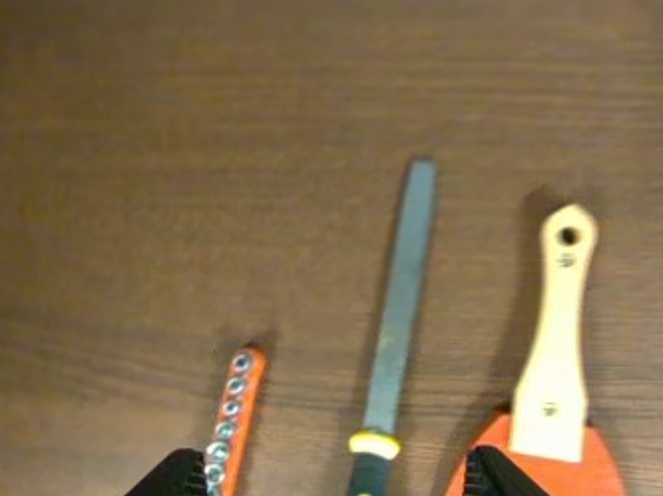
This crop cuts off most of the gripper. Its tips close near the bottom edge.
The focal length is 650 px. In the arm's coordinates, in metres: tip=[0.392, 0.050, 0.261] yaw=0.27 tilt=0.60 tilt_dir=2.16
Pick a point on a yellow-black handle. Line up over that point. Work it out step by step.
Yellow-black handle: pixel (381, 443)
Where the gripper would land: (442, 368)
Error right in the picture ≈ -0.032 m
Error up in the picture ≈ -0.039 m
Picture right, in the arm's axes = (cos(yaw), sin(yaw)) = (cos(0.27), sin(0.27)) = (0.964, 0.267)
Picture up, in the arm's axes = (-sin(yaw), cos(yaw)) = (-0.267, 0.964)
Move = error right * picture right + error up * picture up = -0.032 * (0.964, 0.267) + (-0.039) * (-0.267, 0.964) = (-0.020, -0.046) m
New position = tip + move = (0.392, 0.050) + (-0.020, -0.046) = (0.372, 0.004) m
Distance to move = sqrt((-0.020)^2 + (-0.046)^2) = 0.050 m
Lined up before the move (within 0.02 m)? 0.050 >= 0.02, so no
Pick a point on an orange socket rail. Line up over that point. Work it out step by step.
Orange socket rail: pixel (247, 367)
Where the gripper would land: (442, 368)
Error right in the picture ≈ -0.108 m
Error up in the picture ≈ -0.001 m
Picture right, in the arm's axes = (cos(yaw), sin(yaw)) = (cos(0.27), sin(0.27)) = (0.964, 0.267)
Picture up, in the arm's axes = (-sin(yaw), cos(yaw)) = (-0.267, 0.964)
Move = error right * picture right + error up * picture up = -0.108 * (0.964, 0.267) + (-0.001) * (-0.267, 0.964) = (-0.104, -0.030) m
New position = tip + move = (0.392, 0.050) + (-0.104, -0.030) = (0.288, 0.020) m
Distance to move = sqrt((-0.104)^2 + (-0.030)^2) = 0.108 m
Lined up before the move (within 0.02 m)? 0.108 >= 0.02, so no
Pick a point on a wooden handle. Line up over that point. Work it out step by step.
Wooden handle: pixel (548, 407)
Where the gripper would land: (442, 368)
Error right in the picture ≈ 0.054 m
Error up in the picture ≈ -0.018 m
Picture right, in the arm's axes = (cos(yaw), sin(yaw)) = (cos(0.27), sin(0.27)) = (0.964, 0.267)
Picture up, in the arm's axes = (-sin(yaw), cos(yaw)) = (-0.267, 0.964)
Move = error right * picture right + error up * picture up = 0.054 * (0.964, 0.267) + (-0.018) * (-0.267, 0.964) = (0.057, -0.003) m
New position = tip + move = (0.392, 0.050) + (0.057, -0.003) = (0.449, 0.047) m
Distance to move = sqrt(0.057^2 + (-0.003)^2) = 0.057 m
Lined up before the move (within 0.02 m)? 0.057 >= 0.02, so no
